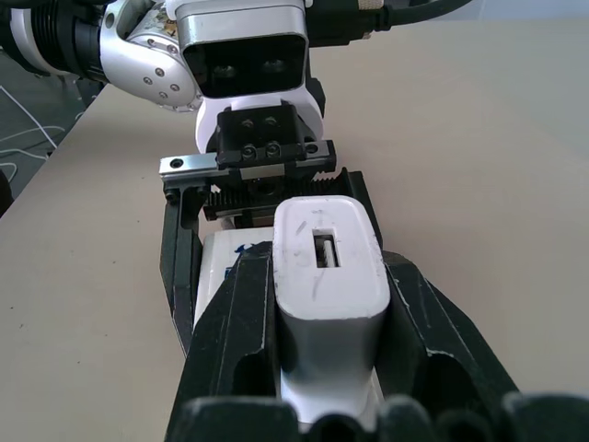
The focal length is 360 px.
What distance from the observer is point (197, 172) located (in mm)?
145

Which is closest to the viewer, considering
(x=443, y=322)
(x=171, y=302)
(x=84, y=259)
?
(x=443, y=322)

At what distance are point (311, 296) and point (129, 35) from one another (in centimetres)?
23.4

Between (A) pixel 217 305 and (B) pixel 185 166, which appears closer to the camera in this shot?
(A) pixel 217 305

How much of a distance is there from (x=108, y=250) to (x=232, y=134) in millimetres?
125

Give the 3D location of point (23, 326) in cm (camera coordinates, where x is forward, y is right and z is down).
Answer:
(18.4, -13.7, 5.4)

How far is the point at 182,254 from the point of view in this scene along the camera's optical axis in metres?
0.129

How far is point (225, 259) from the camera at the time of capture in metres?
0.130

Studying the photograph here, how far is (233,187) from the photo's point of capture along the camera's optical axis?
156 millimetres

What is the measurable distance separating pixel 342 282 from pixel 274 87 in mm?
93

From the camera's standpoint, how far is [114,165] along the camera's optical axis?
0.947 ft

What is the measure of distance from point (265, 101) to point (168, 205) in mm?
59

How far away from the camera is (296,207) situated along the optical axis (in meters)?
0.090

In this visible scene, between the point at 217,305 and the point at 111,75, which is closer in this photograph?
the point at 217,305

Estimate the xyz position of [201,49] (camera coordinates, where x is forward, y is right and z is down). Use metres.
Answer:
(0.111, -0.027, -0.053)

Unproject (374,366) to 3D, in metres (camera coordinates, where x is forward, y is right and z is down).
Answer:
(0.080, 0.019, 0.032)

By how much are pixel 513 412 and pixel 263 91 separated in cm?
12.6

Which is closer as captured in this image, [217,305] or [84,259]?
[217,305]

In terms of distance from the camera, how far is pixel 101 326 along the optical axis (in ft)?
0.599

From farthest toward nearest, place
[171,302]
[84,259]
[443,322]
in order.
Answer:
1. [84,259]
2. [171,302]
3. [443,322]

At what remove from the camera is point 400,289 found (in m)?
0.071

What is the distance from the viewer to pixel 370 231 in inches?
3.28

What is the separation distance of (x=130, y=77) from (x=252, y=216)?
15.3 centimetres
